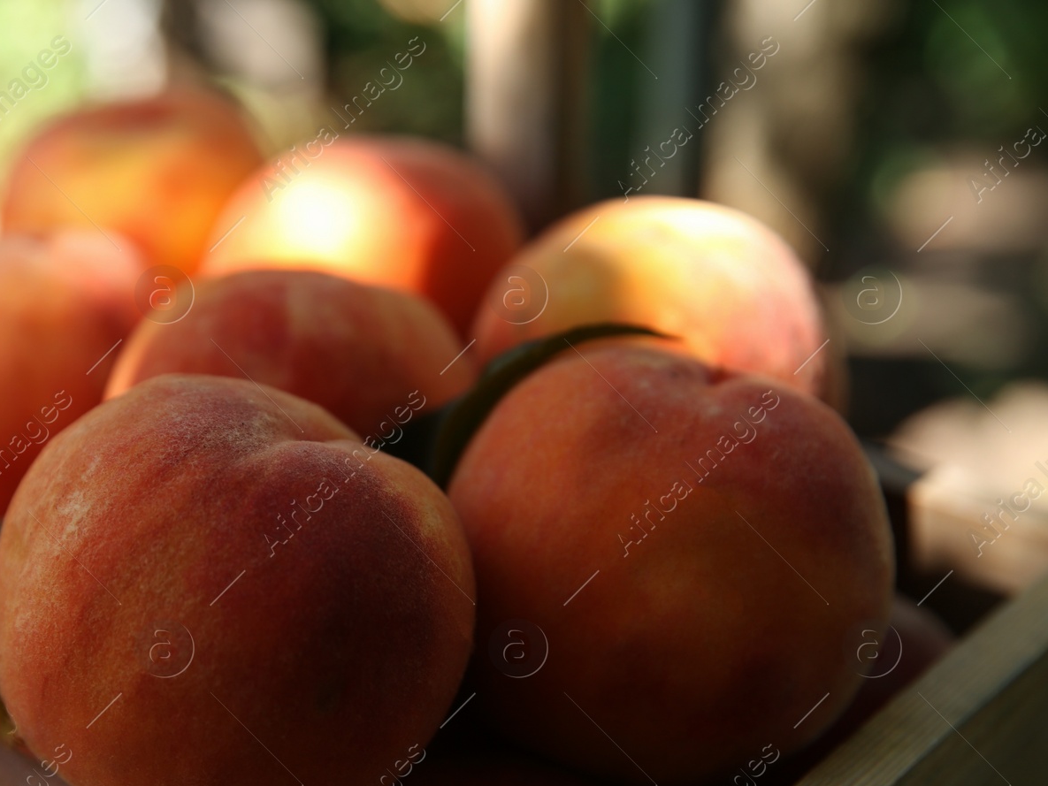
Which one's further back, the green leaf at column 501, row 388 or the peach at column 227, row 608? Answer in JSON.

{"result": "green leaf"}

